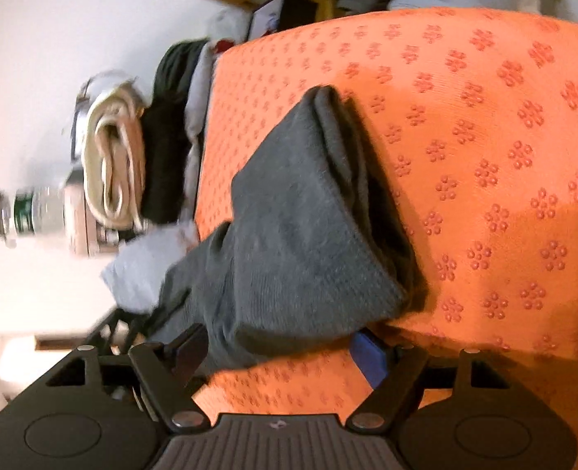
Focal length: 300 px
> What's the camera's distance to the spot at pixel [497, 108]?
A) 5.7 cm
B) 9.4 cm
B
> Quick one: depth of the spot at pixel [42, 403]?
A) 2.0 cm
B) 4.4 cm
B
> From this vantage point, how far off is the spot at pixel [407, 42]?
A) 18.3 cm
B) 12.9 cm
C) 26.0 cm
B
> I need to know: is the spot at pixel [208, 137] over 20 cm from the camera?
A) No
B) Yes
B
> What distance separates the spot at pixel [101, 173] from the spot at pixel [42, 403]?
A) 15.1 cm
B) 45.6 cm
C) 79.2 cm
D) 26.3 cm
B
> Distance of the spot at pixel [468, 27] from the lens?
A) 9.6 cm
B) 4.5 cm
A
